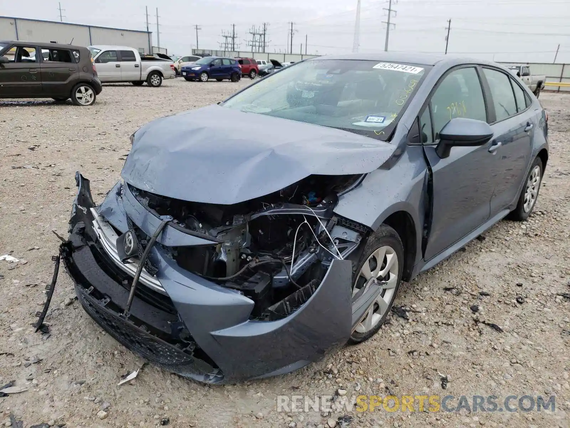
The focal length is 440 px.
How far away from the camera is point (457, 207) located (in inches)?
124

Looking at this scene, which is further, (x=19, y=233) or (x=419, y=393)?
(x=19, y=233)

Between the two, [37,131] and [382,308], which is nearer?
[382,308]

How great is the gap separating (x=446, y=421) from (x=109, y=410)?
167 cm

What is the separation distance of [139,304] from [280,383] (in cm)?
88

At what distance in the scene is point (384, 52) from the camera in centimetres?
359

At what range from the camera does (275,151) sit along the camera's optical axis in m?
2.33

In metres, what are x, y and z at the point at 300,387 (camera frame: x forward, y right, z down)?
(2.37, 0.08, 0.94)

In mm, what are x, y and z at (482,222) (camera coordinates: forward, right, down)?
(3709, 1679, 68)

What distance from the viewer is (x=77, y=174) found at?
121 inches

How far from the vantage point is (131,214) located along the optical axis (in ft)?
8.04

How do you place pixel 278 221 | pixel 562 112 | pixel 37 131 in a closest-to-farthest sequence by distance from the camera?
1. pixel 278 221
2. pixel 37 131
3. pixel 562 112

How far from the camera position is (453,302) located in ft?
10.6

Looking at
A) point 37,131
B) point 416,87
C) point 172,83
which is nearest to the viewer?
point 416,87

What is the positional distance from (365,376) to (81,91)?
1176cm

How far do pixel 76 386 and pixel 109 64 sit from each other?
17.8 meters

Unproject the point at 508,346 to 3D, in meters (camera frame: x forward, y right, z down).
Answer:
(2.76, 1.41, 0.83)

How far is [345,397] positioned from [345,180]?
1164 millimetres

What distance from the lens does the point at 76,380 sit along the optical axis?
2328 millimetres

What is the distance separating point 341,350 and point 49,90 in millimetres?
11355

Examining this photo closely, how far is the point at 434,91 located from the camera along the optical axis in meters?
2.98

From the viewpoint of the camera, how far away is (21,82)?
1078 cm

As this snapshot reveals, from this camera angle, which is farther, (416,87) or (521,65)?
(521,65)
